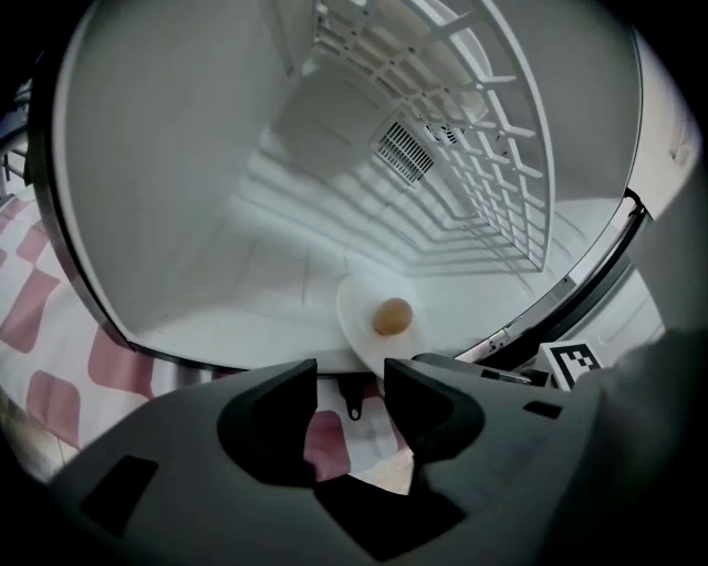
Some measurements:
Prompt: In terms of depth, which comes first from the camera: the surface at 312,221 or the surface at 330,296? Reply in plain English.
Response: The surface at 330,296 is closer to the camera.

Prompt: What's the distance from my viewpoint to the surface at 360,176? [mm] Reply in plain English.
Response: It's 207mm away.

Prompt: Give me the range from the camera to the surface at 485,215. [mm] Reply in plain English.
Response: I'd estimate 221mm.

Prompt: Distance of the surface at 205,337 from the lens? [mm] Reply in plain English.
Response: Approximately 82mm.

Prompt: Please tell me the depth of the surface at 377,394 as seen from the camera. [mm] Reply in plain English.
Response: Its depth is about 193mm.

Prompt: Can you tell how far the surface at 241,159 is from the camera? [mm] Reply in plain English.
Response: About 138mm from the camera.

